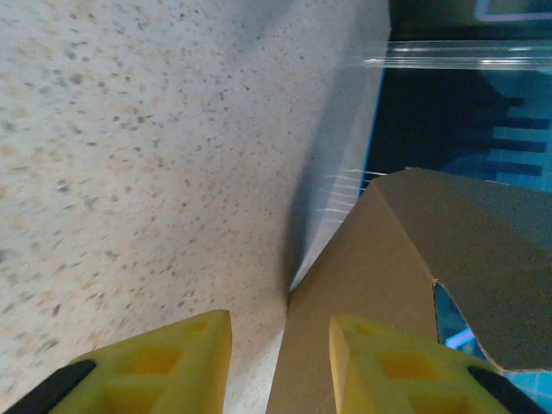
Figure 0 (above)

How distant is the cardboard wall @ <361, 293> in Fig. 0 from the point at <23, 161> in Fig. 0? The direct distance between the point at <23, 161> in Fig. 0 and the cardboard wall @ <361, 293> in Fig. 0 works out to 188 mm.
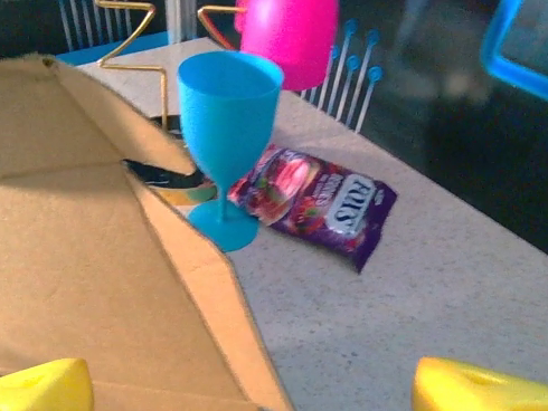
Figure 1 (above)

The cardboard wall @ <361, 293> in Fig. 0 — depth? In camera coordinates, the cardboard wall @ <361, 293> in Fig. 0 has a depth of 215 mm.
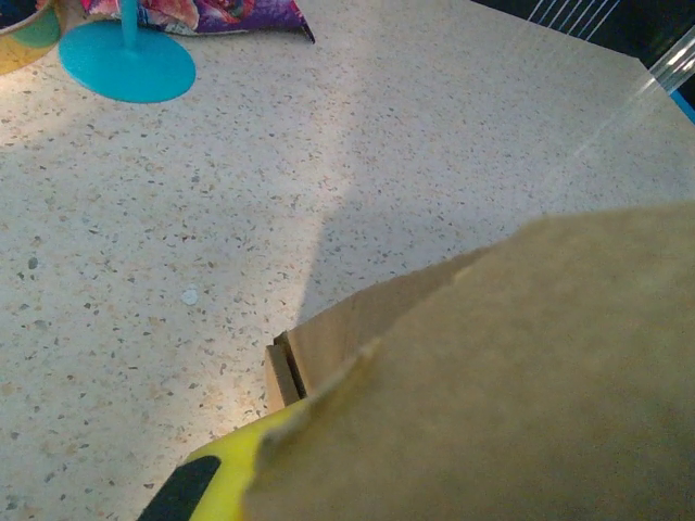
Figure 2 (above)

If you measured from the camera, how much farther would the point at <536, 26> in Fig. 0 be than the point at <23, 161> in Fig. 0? The difference in camera distance, the point at <536, 26> in Fig. 0 minus the point at <23, 161> in Fig. 0, is 465 mm.
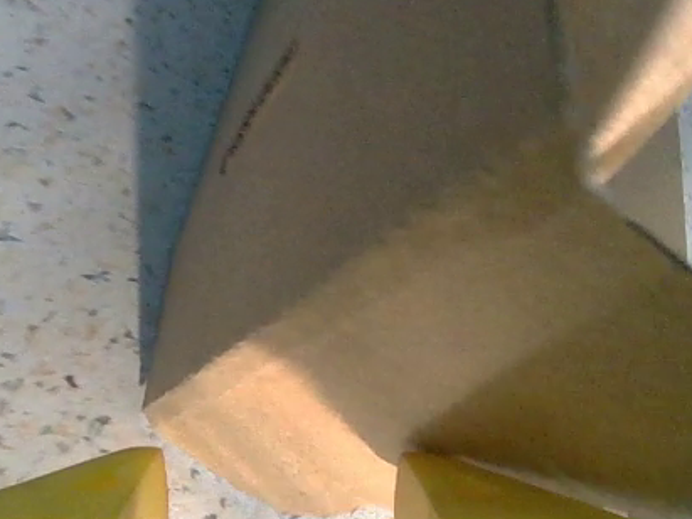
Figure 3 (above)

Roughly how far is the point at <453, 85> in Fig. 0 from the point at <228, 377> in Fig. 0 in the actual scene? The segment joining the point at <453, 85> in Fig. 0 and the point at <228, 377> in Fig. 0 has a length of 674 mm.
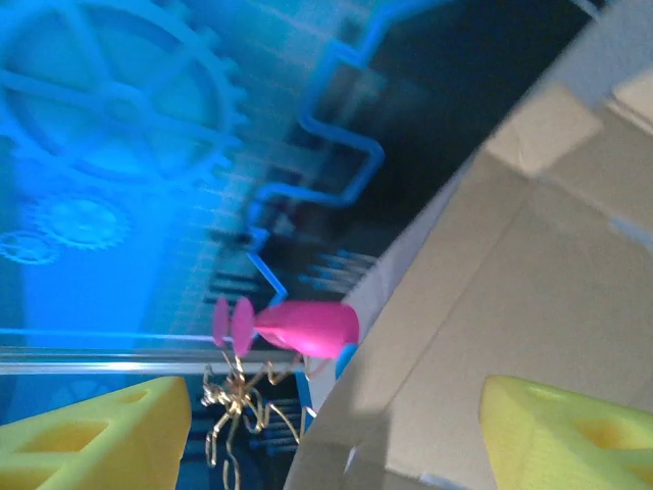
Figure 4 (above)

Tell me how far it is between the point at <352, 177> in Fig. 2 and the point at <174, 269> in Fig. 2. The distance of the point at <352, 177> in Fig. 2 from the point at <174, 269> in Fig. 2 is about 126 mm.
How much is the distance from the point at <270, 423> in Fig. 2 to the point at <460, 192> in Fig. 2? Taking depth into account, the point at <270, 423> in Fig. 2 and the point at <460, 192> in Fig. 2 are 260 mm apart.
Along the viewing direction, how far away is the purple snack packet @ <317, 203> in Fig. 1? The camera sees the purple snack packet @ <317, 203> in Fig. 1 at a depth of 448 mm.
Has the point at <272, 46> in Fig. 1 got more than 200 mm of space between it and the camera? yes
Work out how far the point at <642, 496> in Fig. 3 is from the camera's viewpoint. The camera's distance to the point at <642, 496> in Fig. 3 comes out to 80 mm.
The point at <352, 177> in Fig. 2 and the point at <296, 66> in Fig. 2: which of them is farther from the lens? Given the point at <352, 177> in Fig. 2 and the point at <296, 66> in Fig. 2, the farther one from the lens is the point at <296, 66> in Fig. 2.
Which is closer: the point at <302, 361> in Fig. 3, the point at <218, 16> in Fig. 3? The point at <302, 361> in Fig. 3 and the point at <218, 16> in Fig. 3 differ in depth, and the closer of them is the point at <302, 361> in Fig. 3.
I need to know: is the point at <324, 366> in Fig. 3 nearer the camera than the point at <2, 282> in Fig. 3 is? yes
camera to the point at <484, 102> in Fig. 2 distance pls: From the lens, the point at <484, 102> in Fig. 2 is about 392 mm away.
